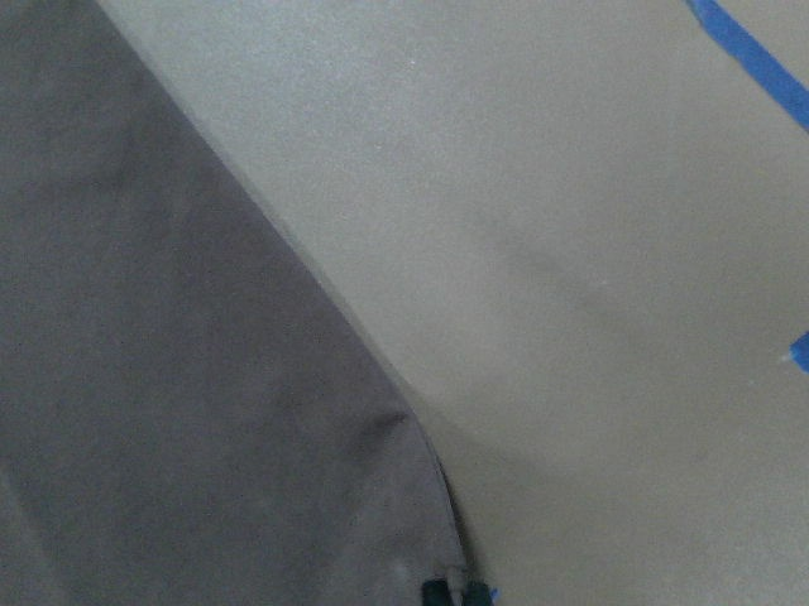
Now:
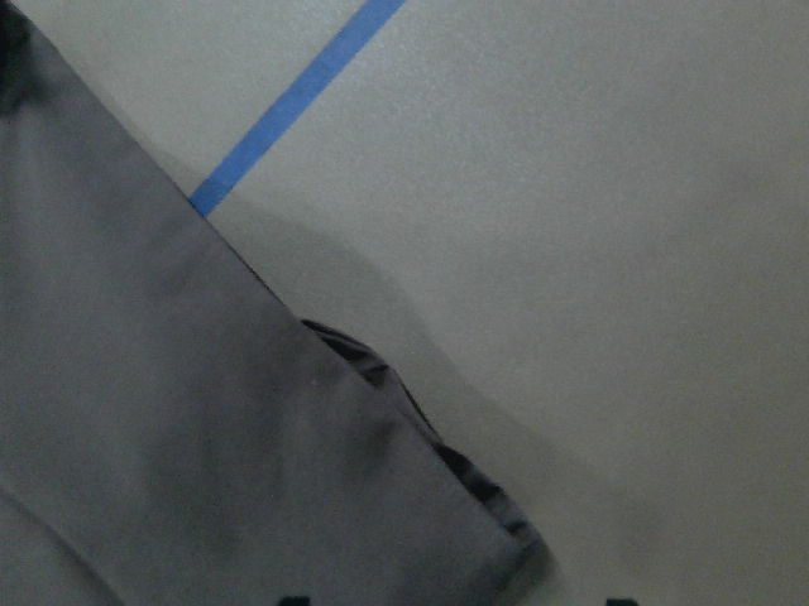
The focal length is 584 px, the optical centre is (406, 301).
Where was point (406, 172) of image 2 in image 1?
out of view
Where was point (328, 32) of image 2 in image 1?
out of view
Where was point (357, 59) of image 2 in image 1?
out of view
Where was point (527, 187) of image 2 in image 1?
out of view
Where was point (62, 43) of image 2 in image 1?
out of view
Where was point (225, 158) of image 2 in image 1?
out of view
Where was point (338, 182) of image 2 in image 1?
out of view
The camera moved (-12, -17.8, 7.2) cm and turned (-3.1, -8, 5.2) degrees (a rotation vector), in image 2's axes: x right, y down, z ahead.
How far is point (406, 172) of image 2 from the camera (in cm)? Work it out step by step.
Match in image 1: out of view, so can't triangulate
Depth ≈ 18.0 cm
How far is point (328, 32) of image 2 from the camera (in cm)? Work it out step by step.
Match in image 1: out of view, so can't triangulate
Depth ≈ 19.2 cm
